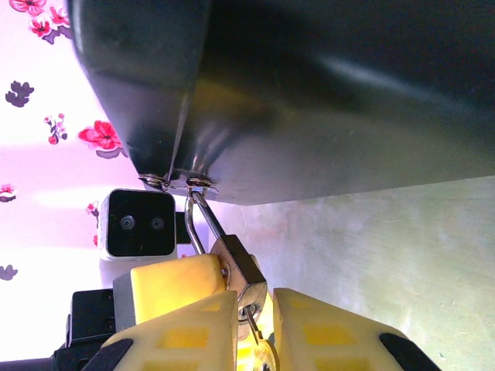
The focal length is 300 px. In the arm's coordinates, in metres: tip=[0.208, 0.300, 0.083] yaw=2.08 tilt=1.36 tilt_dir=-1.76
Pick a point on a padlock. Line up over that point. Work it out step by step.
Padlock: at (245, 277)
Where the gripper would land: (439, 292)
Error right in the picture ≈ -0.002 m
Error up in the picture ≈ 0.008 m
Picture right, in the arm's axes = (cos(yaw), sin(yaw)) = (cos(2.08), sin(2.08)) = (-0.487, 0.873)
Picture up, in the arm's axes = (-sin(yaw), cos(yaw)) = (-0.873, -0.487)
Move = error right × picture right + error up × picture up = -0.002 × (-0.487, 0.873) + 0.008 × (-0.873, -0.487) = (-0.006, -0.006) m
Goal = tip + move = (0.208, 0.300) + (-0.006, -0.006) = (0.202, 0.294) m
Length of the move = √((-0.006)² + (-0.006)²) = 0.008 m
Lined up before the move (within 0.02 m)? 0.008 < 0.02, so yes
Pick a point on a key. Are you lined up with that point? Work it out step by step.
Key: at (250, 323)
Where the gripper would land: (439, 292)
Error right in the picture ≈ -0.019 m
Error up in the picture ≈ -0.009 m
Picture right, in the arm's axes = (cos(yaw), sin(yaw)) = (cos(2.08), sin(2.08)) = (-0.487, 0.873)
Picture up, in the arm's axes = (-sin(yaw), cos(yaw)) = (-0.873, -0.487)
Move = error right × picture right + error up × picture up = -0.019 × (-0.487, 0.873) + (-0.009) × (-0.873, -0.487) = (0.017, -0.012) m
Goal = tip + move = (0.208, 0.300) + (0.017, -0.012) = (0.225, 0.288) m
Length of the move = √(0.017² + (-0.012)²) = 0.021 m
Lined up (within 0.02 m)? 0.021 ≥ 0.02, so no
